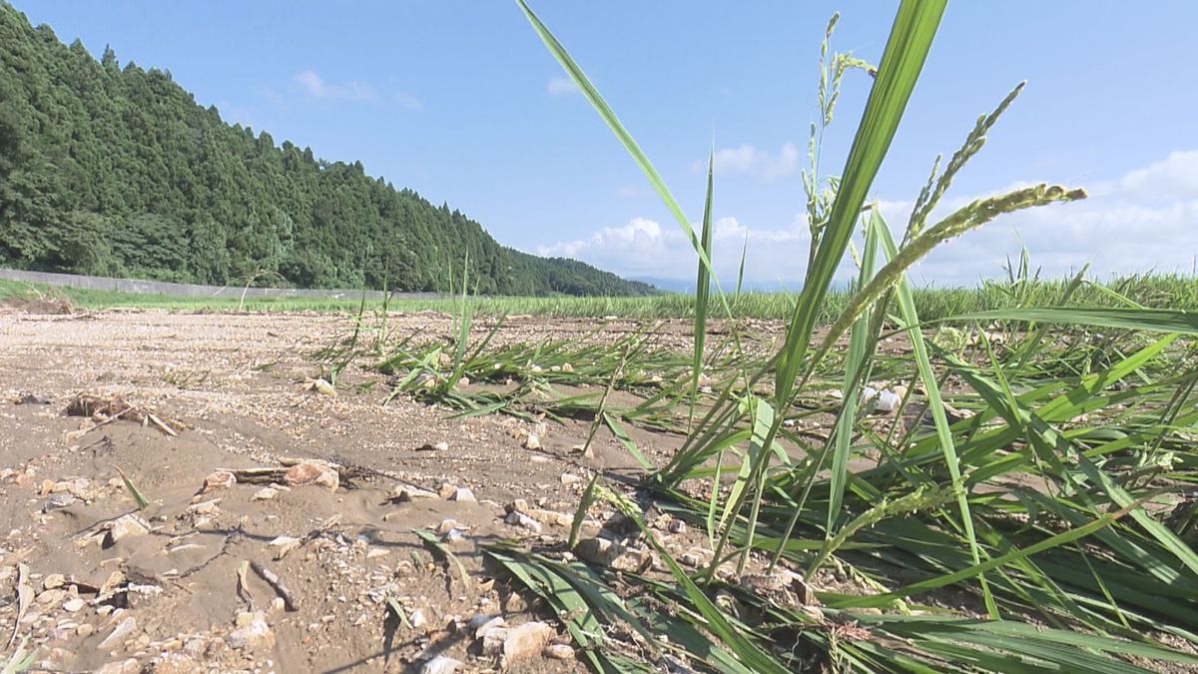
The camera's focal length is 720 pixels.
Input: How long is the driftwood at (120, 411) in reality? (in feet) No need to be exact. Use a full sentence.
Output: The span of the driftwood at (120, 411) along its longest direction is 1 foot.
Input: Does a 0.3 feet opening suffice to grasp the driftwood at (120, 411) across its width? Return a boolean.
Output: true
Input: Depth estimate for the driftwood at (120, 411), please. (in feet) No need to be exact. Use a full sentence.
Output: The picture puts the driftwood at (120, 411) at a depth of 5 feet.
